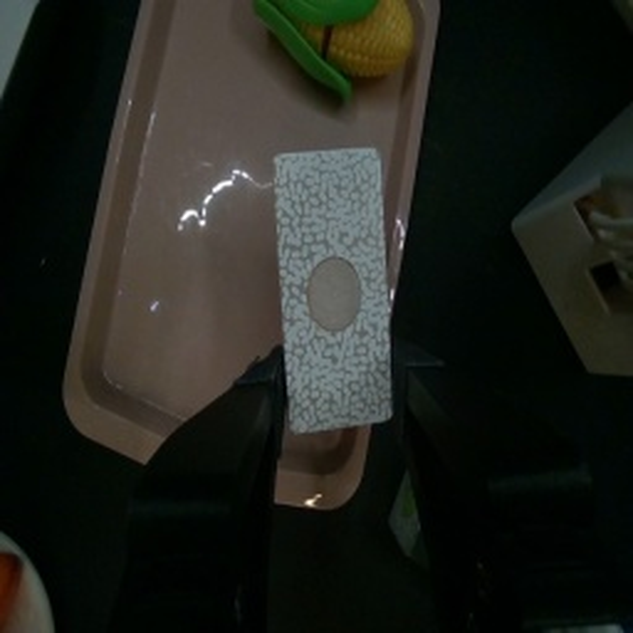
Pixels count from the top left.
The distance from the camera to the pink plate @ (176, 300) is 21 centimeters.
The z-distance from the camera to the white speckled rice block @ (330, 285) is 13 centimeters.
The distance between the lens and point (134, 117) is 21 centimeters.
The actual distance between the pink plate @ (176, 300) and the white speckled rice block @ (330, 285) is close to 11 centimeters.
